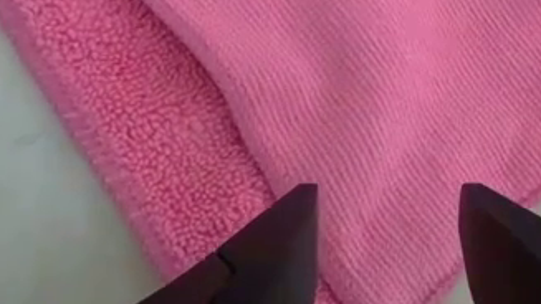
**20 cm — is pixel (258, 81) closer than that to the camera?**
yes

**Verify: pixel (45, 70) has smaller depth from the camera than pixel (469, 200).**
no

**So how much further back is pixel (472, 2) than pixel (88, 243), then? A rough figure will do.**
3 cm

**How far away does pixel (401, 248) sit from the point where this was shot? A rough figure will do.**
14 cm

